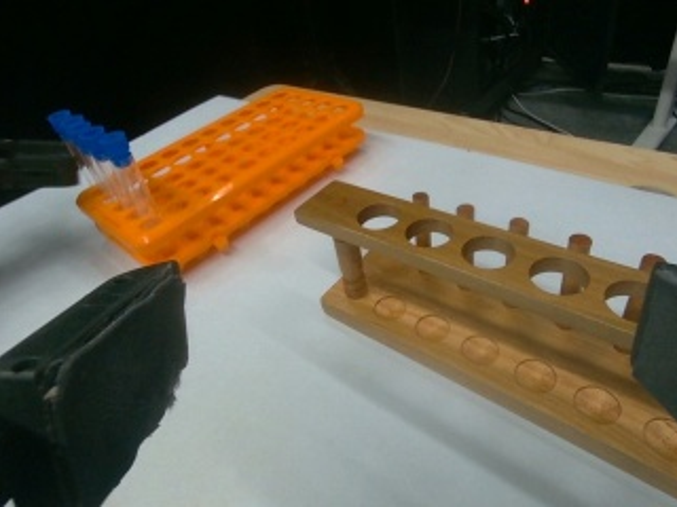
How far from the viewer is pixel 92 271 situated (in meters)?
0.392

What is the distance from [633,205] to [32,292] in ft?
1.559

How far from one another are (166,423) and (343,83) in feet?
5.097

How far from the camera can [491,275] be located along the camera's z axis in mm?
186

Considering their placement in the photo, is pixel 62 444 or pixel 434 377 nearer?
pixel 62 444

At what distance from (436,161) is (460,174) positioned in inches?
1.26

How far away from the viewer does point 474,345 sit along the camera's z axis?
24.6 cm

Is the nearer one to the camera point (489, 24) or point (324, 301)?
point (324, 301)

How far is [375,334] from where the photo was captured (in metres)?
0.275

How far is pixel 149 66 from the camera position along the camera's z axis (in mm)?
1216

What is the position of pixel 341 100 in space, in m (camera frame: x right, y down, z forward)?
(0.004, -0.150, 0.450)

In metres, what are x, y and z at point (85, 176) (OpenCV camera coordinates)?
(-0.287, -0.088, 0.534)

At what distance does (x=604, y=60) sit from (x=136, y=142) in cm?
146.1

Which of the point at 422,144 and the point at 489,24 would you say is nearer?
the point at 422,144

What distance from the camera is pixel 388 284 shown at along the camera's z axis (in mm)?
292

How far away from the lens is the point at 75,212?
0.476m

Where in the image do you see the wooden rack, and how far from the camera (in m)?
[485, 286], 0.187 m

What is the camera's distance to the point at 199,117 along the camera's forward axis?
0.612m
